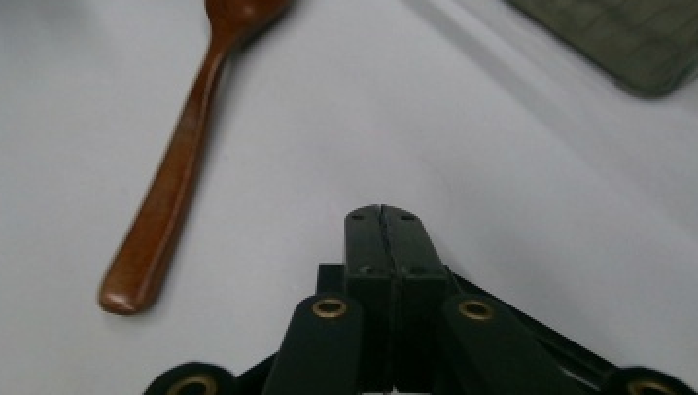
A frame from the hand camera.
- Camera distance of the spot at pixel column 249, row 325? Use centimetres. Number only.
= 11.8
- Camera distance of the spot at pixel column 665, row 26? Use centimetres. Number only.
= 12.8
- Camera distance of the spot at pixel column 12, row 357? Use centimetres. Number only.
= 11.9
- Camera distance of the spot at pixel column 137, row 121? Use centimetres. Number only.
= 16.4
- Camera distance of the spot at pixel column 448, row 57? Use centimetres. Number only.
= 16.6
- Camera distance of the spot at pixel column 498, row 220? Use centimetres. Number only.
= 12.8
